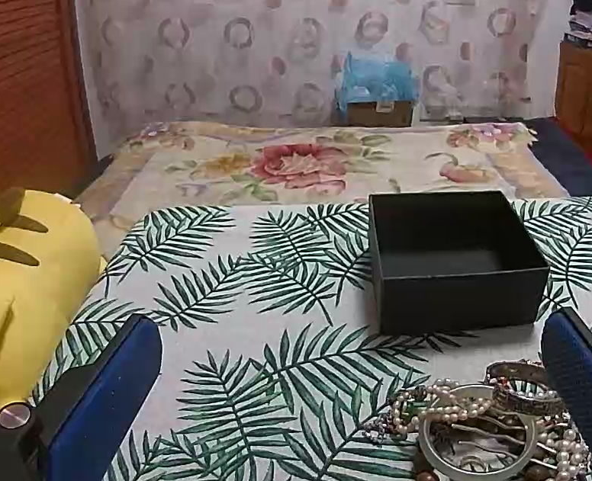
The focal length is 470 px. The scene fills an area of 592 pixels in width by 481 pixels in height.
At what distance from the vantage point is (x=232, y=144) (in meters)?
1.469

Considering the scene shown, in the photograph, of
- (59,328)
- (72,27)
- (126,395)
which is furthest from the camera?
(72,27)

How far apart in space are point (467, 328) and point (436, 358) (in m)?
0.038

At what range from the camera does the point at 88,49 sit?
2081mm

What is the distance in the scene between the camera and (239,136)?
1.524 m

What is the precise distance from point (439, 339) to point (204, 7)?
6.842ft

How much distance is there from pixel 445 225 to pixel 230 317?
21.5 centimetres

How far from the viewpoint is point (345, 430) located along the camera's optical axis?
0.283m

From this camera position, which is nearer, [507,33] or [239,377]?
[239,377]

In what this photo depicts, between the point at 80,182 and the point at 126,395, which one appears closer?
the point at 126,395

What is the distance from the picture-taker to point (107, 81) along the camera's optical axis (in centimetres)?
217.4

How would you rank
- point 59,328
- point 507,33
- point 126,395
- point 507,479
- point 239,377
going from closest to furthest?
point 126,395, point 507,479, point 239,377, point 59,328, point 507,33

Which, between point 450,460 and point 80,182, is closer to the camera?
point 450,460

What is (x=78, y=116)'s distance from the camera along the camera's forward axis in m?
1.279

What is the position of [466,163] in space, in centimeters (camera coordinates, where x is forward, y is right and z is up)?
(129.4, 49.7, 22.0)

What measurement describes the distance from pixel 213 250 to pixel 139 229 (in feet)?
0.344

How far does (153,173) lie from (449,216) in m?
0.992

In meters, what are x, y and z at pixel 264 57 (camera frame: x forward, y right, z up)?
(2.112, -0.164, 0.863)

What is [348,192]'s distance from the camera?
1.187 meters

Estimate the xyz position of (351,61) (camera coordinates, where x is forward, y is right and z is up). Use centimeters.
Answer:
(212.5, 25.6, 85.7)

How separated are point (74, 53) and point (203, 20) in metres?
0.960

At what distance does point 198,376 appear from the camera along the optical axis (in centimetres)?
33.0

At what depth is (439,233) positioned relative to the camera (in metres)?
0.432
